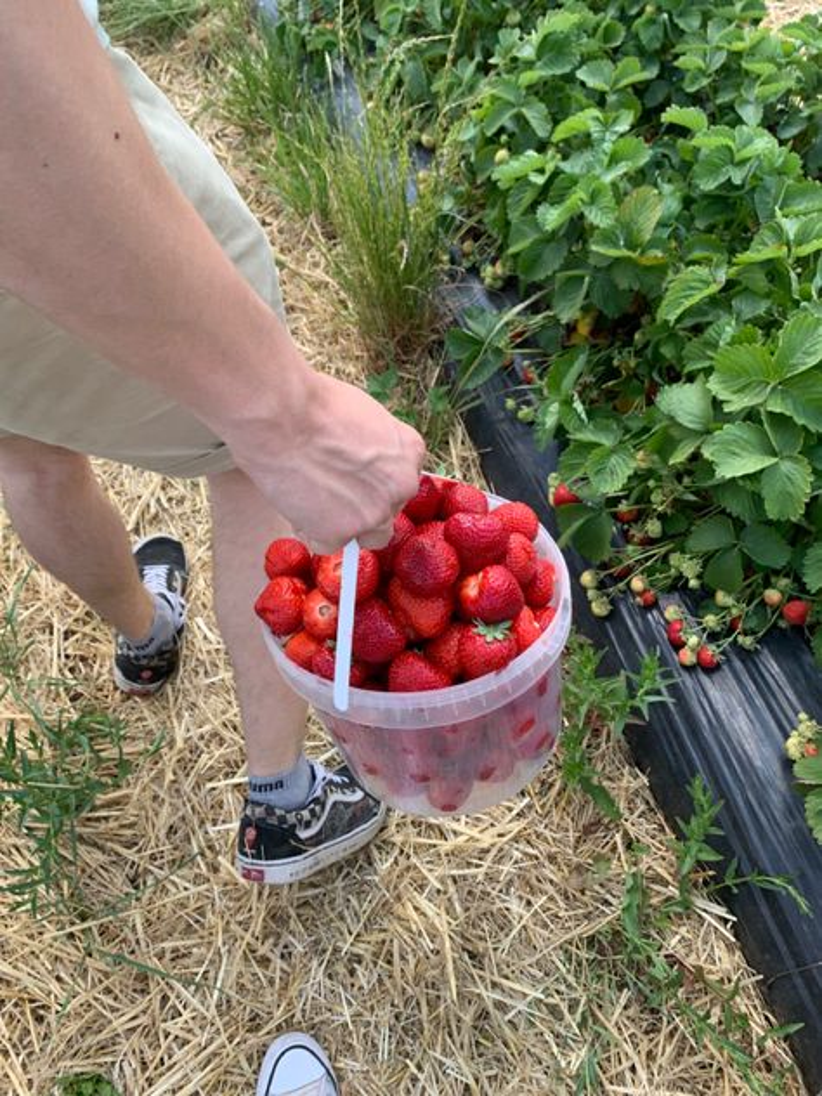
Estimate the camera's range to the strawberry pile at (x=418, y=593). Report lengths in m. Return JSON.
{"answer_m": 0.980}
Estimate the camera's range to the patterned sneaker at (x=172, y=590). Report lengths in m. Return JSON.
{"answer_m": 1.490}
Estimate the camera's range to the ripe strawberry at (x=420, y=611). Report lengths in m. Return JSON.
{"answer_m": 0.981}
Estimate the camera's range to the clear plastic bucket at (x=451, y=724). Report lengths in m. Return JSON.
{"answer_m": 0.986}
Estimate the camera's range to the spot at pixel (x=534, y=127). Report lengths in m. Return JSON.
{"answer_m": 1.425}
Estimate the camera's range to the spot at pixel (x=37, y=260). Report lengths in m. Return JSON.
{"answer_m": 0.731}
